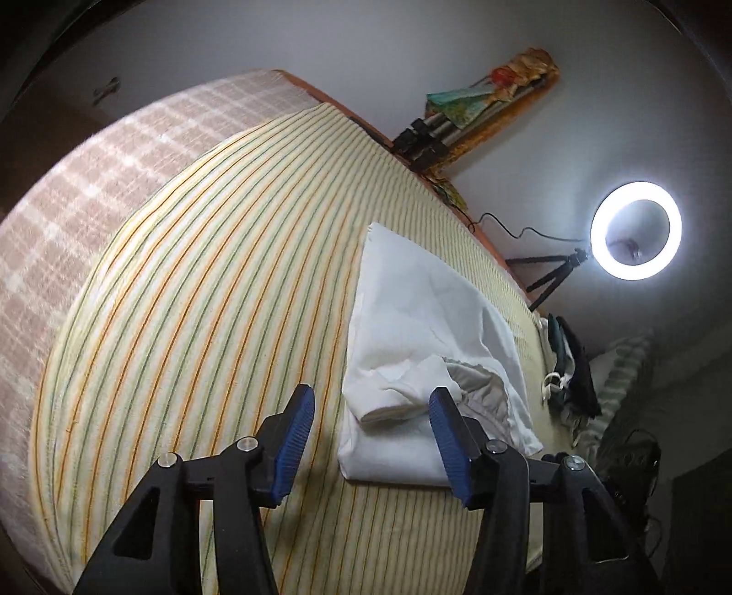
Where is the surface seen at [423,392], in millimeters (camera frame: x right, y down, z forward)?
(32, 44, 158)

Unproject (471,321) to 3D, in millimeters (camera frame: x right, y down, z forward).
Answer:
(101, 5, 265)

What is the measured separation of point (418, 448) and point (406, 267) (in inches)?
5.86

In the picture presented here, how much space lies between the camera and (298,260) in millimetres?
191

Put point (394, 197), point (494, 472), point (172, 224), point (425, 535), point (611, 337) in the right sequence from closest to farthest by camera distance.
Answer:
point (494, 472) < point (172, 224) < point (425, 535) < point (394, 197) < point (611, 337)

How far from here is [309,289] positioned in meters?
0.19

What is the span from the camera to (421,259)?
262 millimetres

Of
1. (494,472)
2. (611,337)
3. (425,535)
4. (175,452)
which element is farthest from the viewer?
(611,337)

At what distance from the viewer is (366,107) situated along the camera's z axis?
1.356 ft

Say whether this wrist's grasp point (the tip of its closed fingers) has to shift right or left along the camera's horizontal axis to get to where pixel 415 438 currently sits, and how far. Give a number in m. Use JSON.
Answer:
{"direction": "right", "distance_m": 0.031}

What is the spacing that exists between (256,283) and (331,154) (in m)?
0.21

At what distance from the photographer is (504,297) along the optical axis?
0.48 metres

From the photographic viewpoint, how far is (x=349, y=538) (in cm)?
12.9

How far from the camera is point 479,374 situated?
0.690ft

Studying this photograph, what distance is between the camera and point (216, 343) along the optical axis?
0.13 metres

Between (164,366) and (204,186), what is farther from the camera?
(204,186)

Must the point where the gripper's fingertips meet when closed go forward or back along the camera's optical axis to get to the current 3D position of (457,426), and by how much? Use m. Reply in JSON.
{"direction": "back", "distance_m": 0.042}

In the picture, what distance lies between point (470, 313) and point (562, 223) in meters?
0.46

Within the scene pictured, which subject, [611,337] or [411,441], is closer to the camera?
[411,441]

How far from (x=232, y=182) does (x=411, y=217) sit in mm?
222

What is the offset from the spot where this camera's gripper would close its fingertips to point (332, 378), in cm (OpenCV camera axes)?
(-2.2, 0.3, 4.1)

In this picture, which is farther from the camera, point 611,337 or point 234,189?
point 611,337

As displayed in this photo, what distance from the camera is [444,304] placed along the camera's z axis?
25.3cm

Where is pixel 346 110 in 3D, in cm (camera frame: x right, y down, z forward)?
(-4.2, -37.5, 41.2)

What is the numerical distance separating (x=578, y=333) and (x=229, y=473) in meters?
1.06

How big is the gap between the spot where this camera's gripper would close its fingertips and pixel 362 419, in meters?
0.03

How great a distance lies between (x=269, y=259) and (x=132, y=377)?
0.372 feet
